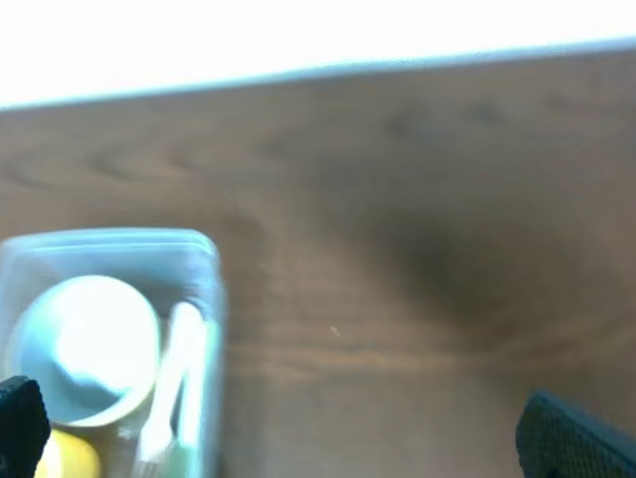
[request] Along the direction of approach, how far does the container at (162, 260) lie ahead of the tips?
[reply] 12.5 inches from the fingertips.
[request] State the distance between the gripper fingertips and the white fork at (185, 327).
[reply] 14.2 inches in a straight line.
[request] left or right to line up w/ the container at (162, 260)?
[reply] The container at (162, 260)? left.
